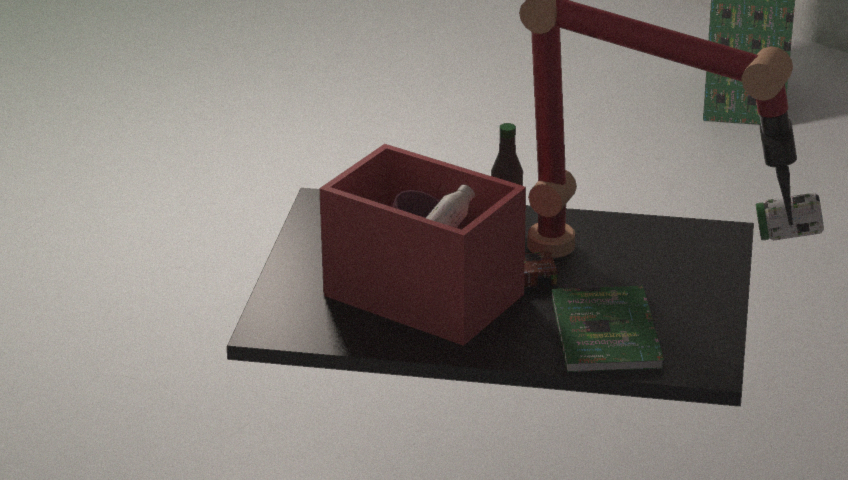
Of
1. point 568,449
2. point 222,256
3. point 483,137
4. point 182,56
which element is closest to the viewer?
point 568,449

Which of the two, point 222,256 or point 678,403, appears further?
point 222,256

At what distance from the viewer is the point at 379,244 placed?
3.552m

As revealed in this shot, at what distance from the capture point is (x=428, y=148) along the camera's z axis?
551.7 centimetres

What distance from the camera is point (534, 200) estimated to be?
3749mm

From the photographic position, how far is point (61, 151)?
217.28 inches

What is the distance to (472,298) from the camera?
3521 mm

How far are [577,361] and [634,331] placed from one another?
0.139m

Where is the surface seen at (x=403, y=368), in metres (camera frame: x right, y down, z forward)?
(-0.035, 0.220, 3.506)

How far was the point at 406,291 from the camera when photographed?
3564 mm

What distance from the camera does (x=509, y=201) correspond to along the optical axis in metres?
3.536

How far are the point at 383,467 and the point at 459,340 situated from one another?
81.6cm

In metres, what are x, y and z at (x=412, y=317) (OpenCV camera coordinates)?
(-0.020, 0.135, 3.584)

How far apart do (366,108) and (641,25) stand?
2284mm

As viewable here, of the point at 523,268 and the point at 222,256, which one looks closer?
the point at 523,268

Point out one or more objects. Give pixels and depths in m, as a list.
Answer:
- book [606,329]: 3.551 m

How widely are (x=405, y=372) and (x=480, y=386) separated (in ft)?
3.439

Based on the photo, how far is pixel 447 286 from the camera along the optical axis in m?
3.504
